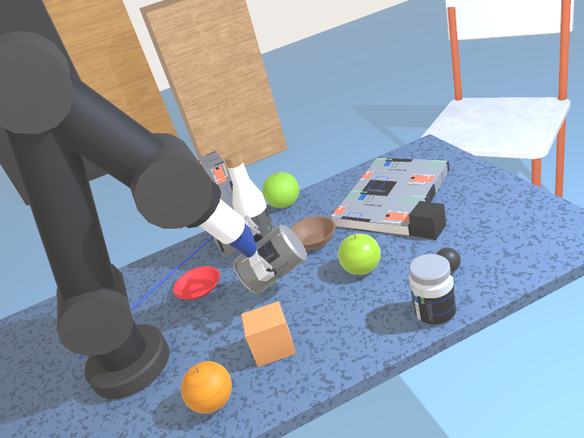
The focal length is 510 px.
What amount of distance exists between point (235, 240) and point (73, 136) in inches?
11.06

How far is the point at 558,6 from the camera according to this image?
168.3 cm

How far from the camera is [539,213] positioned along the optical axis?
3.036ft

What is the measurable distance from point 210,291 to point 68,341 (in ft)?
0.927

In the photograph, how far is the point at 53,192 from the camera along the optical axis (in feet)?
2.155

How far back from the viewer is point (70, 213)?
26.69 inches

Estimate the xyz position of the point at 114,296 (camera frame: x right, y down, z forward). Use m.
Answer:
(-0.259, 0.113, 0.745)

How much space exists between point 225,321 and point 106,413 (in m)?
0.236

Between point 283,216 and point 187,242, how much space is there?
0.739ft

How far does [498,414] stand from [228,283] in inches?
35.64

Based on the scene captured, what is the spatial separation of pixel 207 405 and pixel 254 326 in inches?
5.07

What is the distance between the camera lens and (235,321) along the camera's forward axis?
892mm

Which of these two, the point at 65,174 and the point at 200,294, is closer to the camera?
the point at 65,174

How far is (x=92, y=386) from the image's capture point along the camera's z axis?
2.652 ft

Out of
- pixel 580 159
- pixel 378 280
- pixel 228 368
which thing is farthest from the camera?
pixel 580 159

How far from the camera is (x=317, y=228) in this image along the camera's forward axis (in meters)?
1.050

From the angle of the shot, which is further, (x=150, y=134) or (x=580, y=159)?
(x=580, y=159)

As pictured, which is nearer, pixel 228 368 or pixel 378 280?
pixel 228 368

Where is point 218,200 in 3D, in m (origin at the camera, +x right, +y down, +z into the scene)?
(-0.107, -0.026, 0.742)

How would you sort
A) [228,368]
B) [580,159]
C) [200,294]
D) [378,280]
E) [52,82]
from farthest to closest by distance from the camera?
[580,159] → [200,294] → [378,280] → [228,368] → [52,82]

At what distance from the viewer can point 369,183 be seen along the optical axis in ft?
3.679

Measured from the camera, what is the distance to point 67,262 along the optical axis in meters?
0.705

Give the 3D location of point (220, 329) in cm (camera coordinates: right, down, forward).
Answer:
(-12.5, 19.2, 88.5)
